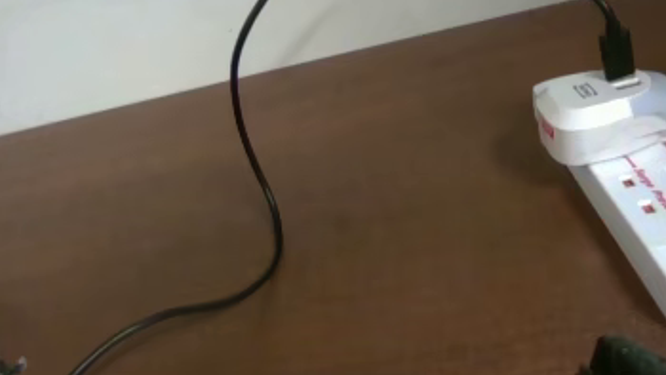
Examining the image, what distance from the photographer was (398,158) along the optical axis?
442 mm

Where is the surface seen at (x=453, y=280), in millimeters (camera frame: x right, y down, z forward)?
(63, 49, 336)

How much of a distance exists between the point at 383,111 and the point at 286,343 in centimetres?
23.7

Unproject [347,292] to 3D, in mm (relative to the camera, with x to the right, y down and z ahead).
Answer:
(7, 57, 345)

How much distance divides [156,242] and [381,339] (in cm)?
18.6

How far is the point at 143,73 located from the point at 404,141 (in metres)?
0.303

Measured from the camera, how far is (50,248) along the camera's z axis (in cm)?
44.7

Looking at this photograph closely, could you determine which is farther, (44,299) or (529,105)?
(529,105)

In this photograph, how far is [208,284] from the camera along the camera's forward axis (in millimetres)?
377

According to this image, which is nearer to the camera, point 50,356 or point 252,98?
point 50,356

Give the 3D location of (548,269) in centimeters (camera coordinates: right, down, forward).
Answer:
(11.0, 4.1, 32.8)

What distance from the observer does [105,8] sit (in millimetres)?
574

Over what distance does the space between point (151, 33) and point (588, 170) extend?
16.82 inches

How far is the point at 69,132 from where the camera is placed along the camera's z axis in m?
0.613

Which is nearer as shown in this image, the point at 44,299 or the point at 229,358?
the point at 229,358

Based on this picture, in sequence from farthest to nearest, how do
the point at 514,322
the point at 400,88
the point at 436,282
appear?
the point at 400,88 → the point at 436,282 → the point at 514,322

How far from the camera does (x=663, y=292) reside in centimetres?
28.4

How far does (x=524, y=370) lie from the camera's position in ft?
0.932

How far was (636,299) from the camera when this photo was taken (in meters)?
0.301

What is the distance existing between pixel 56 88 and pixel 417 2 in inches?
14.89

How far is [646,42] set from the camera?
0.500 metres

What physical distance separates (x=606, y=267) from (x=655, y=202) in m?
0.040

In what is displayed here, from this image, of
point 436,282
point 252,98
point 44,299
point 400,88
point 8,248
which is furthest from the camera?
point 252,98
